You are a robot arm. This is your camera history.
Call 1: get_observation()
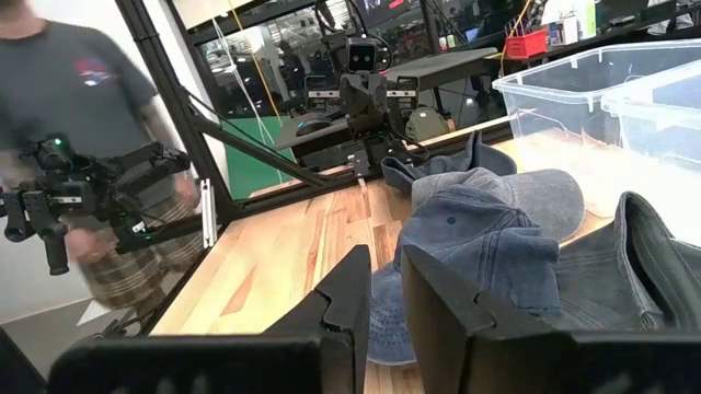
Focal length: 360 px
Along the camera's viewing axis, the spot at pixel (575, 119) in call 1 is 0.37 m out.
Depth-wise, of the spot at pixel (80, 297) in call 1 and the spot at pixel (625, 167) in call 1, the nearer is the spot at pixel (625, 167) in call 1.
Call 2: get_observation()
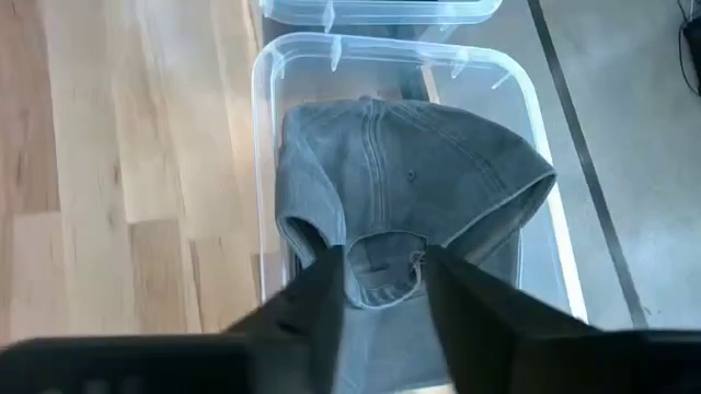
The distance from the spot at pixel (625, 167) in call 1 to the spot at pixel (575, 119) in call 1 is 0.07 m.
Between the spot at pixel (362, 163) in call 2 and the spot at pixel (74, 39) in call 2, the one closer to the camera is the spot at pixel (362, 163) in call 2.
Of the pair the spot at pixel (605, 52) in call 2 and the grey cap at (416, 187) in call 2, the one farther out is the spot at pixel (605, 52) in call 2.
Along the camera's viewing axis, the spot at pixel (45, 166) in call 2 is 0.28 m out.
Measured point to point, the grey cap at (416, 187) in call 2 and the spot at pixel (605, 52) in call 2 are 2.14 m apart.
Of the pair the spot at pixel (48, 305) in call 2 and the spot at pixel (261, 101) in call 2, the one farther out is the spot at pixel (48, 305) in call 2.
